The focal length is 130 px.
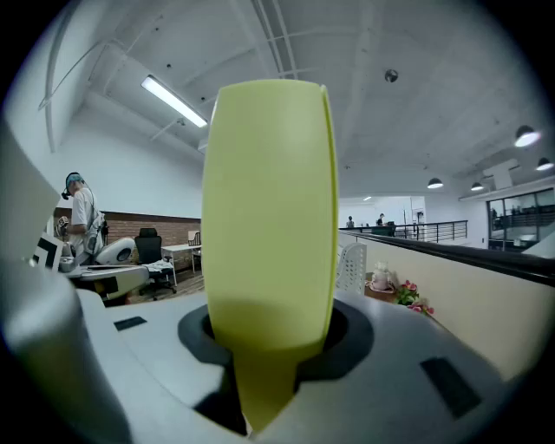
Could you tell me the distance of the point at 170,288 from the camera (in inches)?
67.52

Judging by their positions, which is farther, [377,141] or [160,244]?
[377,141]

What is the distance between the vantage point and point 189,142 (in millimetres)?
2455

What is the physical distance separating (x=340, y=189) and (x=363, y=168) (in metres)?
1.16

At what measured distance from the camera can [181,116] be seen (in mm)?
1501

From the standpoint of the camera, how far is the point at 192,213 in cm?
323.4

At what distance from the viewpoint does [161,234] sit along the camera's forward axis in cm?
230.9

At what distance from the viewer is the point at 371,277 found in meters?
0.76

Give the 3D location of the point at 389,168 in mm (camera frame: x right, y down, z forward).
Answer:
(4000, -1824, 3711)

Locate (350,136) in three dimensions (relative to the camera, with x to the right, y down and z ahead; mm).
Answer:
(1934, -2224, 2918)

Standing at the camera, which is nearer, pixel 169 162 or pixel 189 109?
pixel 189 109

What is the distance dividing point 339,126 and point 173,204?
4.40 m

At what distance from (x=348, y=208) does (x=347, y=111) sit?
3.90 metres

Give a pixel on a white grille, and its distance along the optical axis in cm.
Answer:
(352, 265), 56.4 cm

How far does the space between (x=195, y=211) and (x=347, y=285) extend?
3.89 meters

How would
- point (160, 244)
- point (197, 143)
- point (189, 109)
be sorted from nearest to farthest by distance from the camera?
point (189, 109) → point (160, 244) → point (197, 143)

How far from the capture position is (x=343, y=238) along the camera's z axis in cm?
196.7

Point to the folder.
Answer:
(268,216)

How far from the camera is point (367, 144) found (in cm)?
312.5
